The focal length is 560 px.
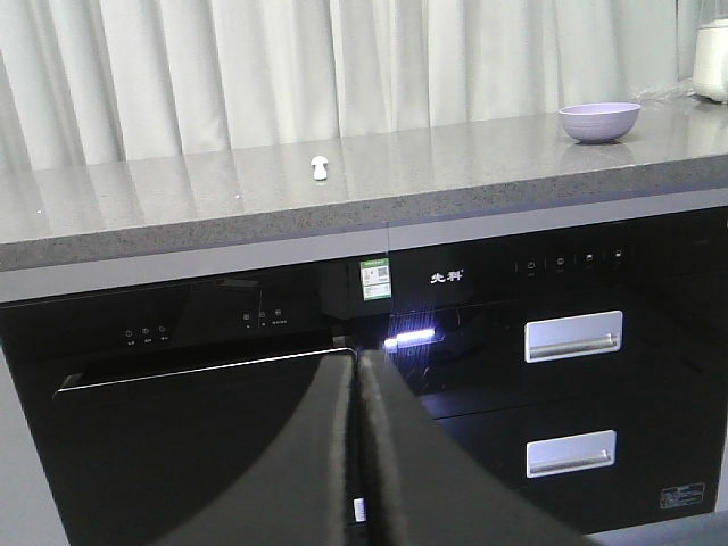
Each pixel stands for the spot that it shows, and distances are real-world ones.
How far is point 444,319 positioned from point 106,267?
0.513 metres

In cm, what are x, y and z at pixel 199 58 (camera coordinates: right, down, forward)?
(-35.3, -44.8, 132.4)

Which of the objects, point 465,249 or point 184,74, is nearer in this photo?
point 465,249

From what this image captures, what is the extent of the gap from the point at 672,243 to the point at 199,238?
73.1cm

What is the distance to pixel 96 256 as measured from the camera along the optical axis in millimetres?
804

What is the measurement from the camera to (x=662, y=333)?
954mm

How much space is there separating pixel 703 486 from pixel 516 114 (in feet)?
2.966

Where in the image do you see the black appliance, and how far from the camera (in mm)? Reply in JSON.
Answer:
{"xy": [171, 387], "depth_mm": 868}

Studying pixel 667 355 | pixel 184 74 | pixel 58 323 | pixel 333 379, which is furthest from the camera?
pixel 184 74

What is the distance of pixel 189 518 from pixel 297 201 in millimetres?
571

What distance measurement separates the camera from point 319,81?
136.9 cm

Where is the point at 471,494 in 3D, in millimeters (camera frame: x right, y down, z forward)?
(15, 30, 69)

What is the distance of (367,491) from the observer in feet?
0.332

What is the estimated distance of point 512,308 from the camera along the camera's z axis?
91.1cm

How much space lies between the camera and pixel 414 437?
0.084m

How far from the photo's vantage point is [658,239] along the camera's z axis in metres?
0.894

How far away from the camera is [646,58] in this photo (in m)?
1.435

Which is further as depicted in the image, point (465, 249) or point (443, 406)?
point (443, 406)
